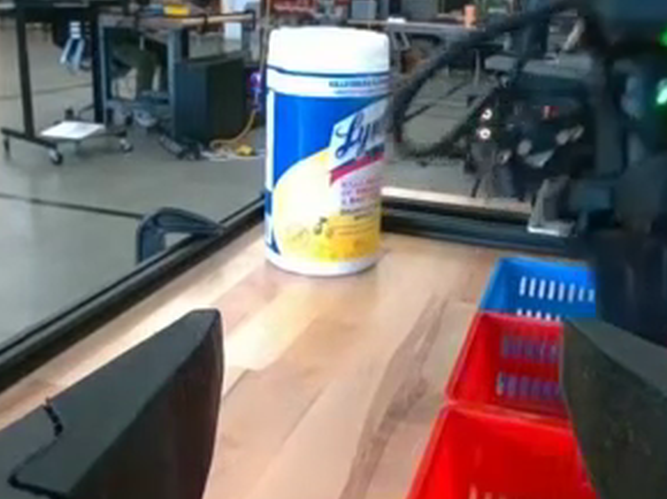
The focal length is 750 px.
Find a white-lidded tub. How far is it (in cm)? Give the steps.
Position in the image: (325, 148)
Endpoints: (314, 275), (332, 25)
Size in the image = sqrt((332 - 314)^2 + (275 - 25)^2) = 251 px
True size ≈ 20.5 cm
Distance from the camera = focal length * true size / size in the image = 750 * 20.5 / 251 = 61.3 cm
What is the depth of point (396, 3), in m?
4.216
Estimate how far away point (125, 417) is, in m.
0.071
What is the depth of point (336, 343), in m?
0.519
